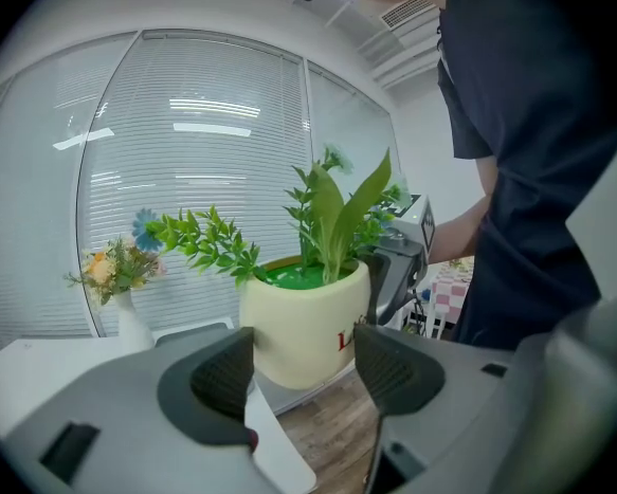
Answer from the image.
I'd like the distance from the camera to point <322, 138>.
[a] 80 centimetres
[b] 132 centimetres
a
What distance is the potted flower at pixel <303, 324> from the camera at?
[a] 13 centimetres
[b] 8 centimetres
b
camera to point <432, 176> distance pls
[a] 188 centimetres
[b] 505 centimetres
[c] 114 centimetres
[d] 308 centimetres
c
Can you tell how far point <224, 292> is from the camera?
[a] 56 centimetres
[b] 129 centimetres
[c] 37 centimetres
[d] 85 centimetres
a
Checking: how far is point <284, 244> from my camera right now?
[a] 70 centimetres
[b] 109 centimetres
a
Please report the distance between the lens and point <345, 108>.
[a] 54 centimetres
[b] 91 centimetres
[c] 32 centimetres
b
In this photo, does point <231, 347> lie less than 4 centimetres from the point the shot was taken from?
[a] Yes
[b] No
b
